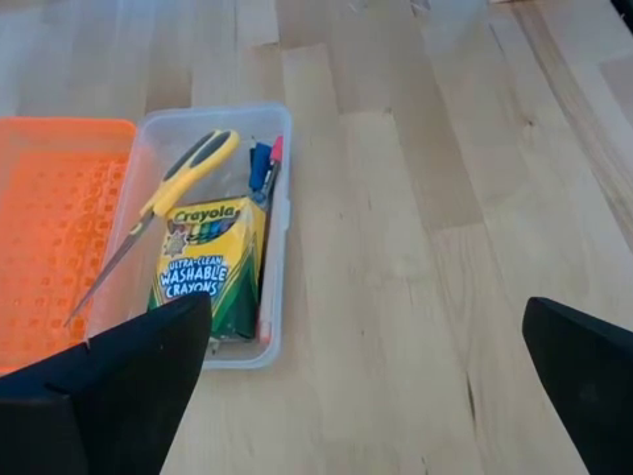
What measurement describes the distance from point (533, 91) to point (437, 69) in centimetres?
8.8

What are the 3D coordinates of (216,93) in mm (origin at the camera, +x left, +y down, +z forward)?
(98, -143, 426)

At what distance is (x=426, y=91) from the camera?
388 millimetres

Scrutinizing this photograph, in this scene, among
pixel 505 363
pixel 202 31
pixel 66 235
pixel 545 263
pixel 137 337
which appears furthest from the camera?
pixel 202 31

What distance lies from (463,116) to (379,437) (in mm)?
269

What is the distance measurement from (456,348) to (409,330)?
34mm

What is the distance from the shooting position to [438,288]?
1.000 feet

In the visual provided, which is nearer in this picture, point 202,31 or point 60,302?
point 60,302

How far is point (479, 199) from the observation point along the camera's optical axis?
1.087ft

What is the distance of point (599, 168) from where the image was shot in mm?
329

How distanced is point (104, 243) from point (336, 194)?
0.196m

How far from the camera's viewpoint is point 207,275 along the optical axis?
11.41 inches

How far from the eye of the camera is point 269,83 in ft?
1.383

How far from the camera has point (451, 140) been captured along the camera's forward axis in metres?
0.360

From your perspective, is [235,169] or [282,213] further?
[235,169]

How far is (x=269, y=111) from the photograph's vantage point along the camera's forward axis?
383 mm

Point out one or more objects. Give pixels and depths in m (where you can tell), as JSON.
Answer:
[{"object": "green-yellow crayon box", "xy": [205, 265], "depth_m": 0.294}, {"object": "yellow-handled scissors", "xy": [187, 164], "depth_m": 0.352}, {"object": "red-tipped pencil", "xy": [274, 147], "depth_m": 0.358}, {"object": "clear case", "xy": [276, 265]}]

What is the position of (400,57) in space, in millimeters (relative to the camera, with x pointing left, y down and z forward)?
(-81, -174, 412)
